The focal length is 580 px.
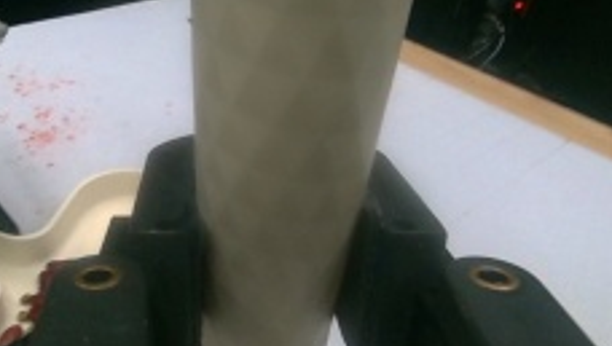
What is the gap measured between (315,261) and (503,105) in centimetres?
50.2

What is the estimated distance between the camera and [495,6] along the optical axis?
75.31 inches

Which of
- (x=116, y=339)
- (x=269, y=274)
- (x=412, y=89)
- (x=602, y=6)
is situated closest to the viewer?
(x=116, y=339)

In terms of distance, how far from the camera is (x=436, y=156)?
1.401 ft

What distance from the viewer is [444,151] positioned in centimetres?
43.6

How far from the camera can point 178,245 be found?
77 mm

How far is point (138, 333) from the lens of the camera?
0.201ft

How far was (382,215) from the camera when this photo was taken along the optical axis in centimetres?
8.4

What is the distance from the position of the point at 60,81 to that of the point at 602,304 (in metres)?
0.381

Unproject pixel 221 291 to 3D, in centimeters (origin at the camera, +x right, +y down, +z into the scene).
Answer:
(-1.3, 1.8, 8.9)

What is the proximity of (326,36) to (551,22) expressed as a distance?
2.065 metres

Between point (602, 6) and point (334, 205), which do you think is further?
point (602, 6)

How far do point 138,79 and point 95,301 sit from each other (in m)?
0.409

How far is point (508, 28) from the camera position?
1.979 m

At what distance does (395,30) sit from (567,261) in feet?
1.070

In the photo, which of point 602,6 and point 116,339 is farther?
point 602,6

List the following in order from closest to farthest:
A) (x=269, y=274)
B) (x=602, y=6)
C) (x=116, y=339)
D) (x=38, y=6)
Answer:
1. (x=116, y=339)
2. (x=269, y=274)
3. (x=38, y=6)
4. (x=602, y=6)

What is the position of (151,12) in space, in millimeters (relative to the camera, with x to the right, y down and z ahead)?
(-155, -162, 568)

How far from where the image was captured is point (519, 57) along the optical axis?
2.041 meters

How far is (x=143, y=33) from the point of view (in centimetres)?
52.4

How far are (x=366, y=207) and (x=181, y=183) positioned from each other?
0.029 meters

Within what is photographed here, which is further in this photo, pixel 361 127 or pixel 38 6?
pixel 38 6

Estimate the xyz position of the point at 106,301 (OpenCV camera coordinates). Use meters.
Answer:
(-0.023, 0.015, 0.065)
